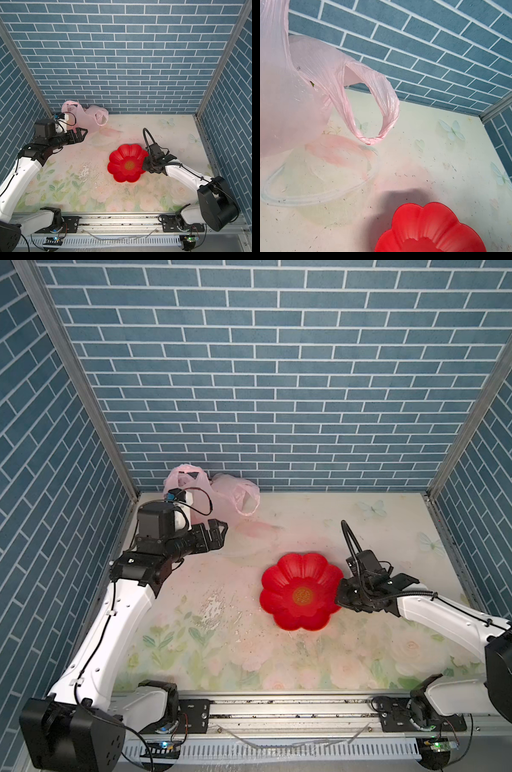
Prompt: How far away does pixel column 456, row 51 sit from the point where this was shot (centimetres)? Tell me briefly.
Response: About 60.5 cm.

Prompt: Pixel column 266, row 47 vs the red flower-shaped bowl @ column 425, row 232: is the first one nearer the camera? (yes/no)
Response: Yes

Prompt: how about pixel column 364, row 182, is it farther than 90 cm from the camera
(yes/no)
Response: No

Prompt: i need the depth for pixel column 282, row 172
(in centimetres) Tell me briefly.
Response: 34.1 cm.

Prompt: How far is pixel column 282, row 172 located from the red flower-shaped bowl @ column 425, row 232 (centimetres)? Tell me briefly.
Response: approx 31.6 cm

